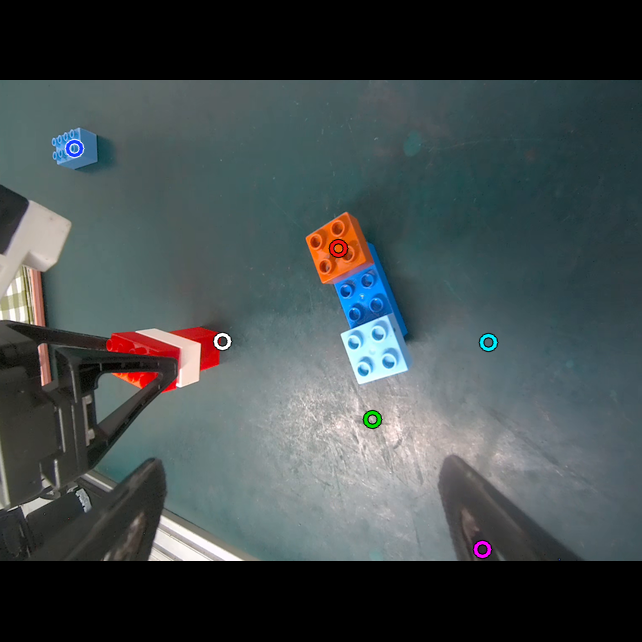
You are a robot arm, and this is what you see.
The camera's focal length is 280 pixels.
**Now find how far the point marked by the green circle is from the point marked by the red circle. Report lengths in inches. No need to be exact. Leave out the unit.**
5

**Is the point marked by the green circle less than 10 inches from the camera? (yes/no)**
Yes

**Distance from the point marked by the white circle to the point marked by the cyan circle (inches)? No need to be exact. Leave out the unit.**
9

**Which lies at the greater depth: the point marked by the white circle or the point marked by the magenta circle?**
point marked by the white circle

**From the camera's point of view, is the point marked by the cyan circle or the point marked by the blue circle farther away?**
point marked by the blue circle

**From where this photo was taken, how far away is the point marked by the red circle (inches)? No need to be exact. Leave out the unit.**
7

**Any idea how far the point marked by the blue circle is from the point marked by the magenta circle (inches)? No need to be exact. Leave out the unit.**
20

